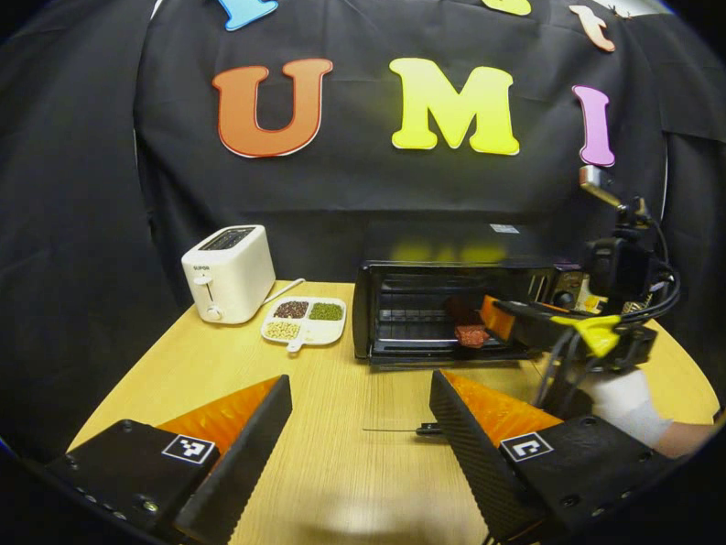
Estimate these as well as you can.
Tell me how far into the scene the white toaster at pixel (227, 273) sits, measured from the camera. Report lengths in mm. Just the number.
489

Order the point at (400, 377) and the divided dish at pixel (305, 321) by distance to the camera: which is closest?
point at (400, 377)

Figure out the depth difference between the point at (449, 201) and the closer point at (509, 439)
Report lengths in mm. Just the number.
640

Looking at this photo, what's the depth of the electric oven at pixel (452, 310) (mm)? Just the number.
497

